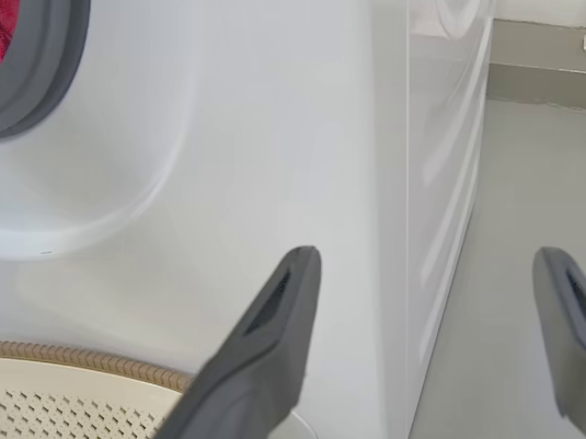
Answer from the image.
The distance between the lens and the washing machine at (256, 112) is 24.2cm.
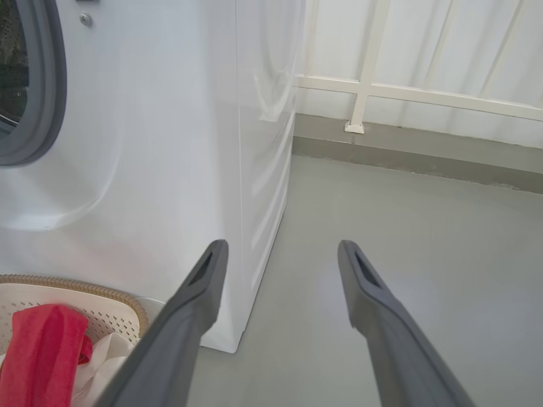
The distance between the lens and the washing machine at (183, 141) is 21.9cm.
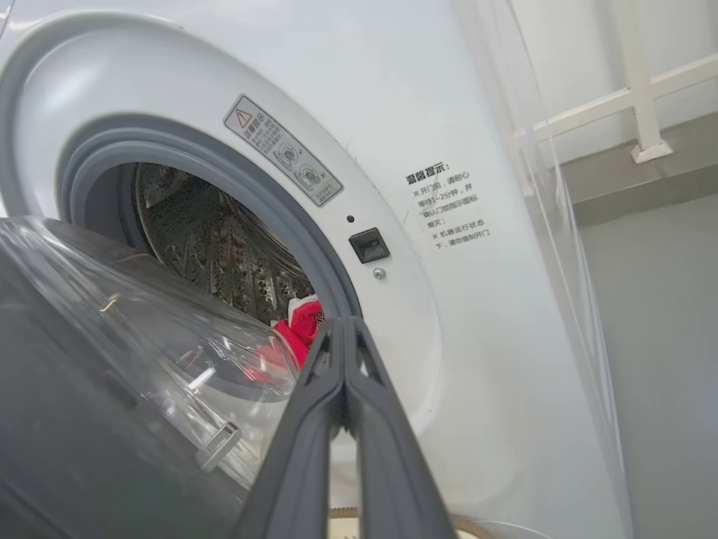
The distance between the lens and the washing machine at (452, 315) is 22.9cm.
